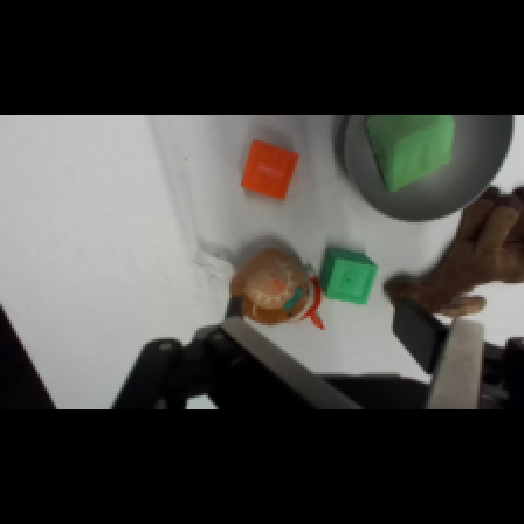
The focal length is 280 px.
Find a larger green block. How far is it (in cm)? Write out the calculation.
Pixel: (410, 150)
Edges: (373, 153), (450, 153)
Size in pixels = 450 − 373 = 77 px
Physical size ≈ 9.2 cm
Distance = focal length × physical size / size in pixels = 280 × 9.2 / 77 = 33.5 cm
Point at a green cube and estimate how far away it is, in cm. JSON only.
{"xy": [349, 277], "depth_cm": 37.3}
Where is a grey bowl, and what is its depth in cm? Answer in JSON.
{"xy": [363, 176], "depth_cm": 37.1}
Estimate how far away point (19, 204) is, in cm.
40.5
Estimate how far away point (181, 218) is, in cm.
40.5
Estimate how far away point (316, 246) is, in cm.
41.3
